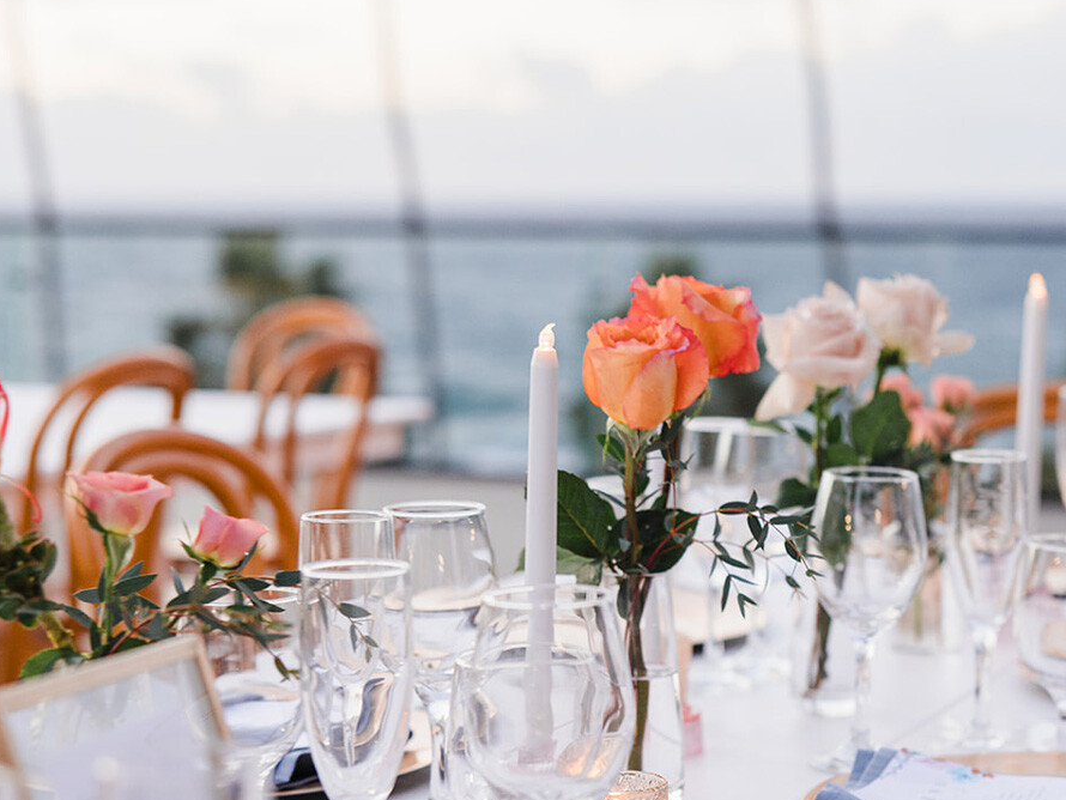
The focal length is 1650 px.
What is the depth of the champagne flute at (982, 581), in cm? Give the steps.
Opposite edges: (988, 448), (986, 749)
Real size ≈ 25.5 cm
Apparent size = sqrt((988 - 986)^2 + (749 - 448)^2) = 301 px
Distance from the camera = focal length * real size / apparent size = 1650 * 25.5 / 301 = 139.8 cm
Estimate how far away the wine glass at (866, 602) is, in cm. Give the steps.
Opposite edges: (846, 467), (846, 771)
Real size ≈ 23.9 cm
Apparent size = 771 - 467 = 304 px
Distance from the camera = focal length * real size / apparent size = 1650 * 23.9 / 304 = 129.7 cm
